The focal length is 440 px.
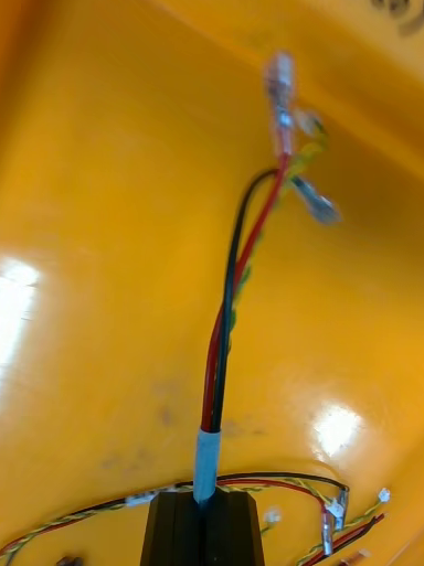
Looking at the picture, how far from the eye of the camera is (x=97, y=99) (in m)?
0.15

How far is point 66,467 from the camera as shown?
19.7 centimetres

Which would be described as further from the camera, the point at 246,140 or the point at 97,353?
the point at 97,353

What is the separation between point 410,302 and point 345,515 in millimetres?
113

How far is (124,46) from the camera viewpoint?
143 millimetres

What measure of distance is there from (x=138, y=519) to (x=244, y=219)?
15.5 cm

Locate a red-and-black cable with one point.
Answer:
(226,303)

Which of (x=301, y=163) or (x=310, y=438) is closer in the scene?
(x=301, y=163)

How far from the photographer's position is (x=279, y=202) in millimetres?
163

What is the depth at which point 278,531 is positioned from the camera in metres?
0.22

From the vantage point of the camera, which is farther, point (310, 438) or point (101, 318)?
point (310, 438)

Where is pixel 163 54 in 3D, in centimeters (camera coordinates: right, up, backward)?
(-1.6, 7.6, -14.5)

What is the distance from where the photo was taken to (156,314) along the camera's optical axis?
0.17 metres

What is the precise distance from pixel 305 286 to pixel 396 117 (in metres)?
0.07

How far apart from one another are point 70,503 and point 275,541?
0.346ft

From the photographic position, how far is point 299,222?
0.17m

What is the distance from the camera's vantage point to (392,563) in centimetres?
23.1

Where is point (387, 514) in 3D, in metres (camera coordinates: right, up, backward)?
(0.090, -0.119, -0.220)
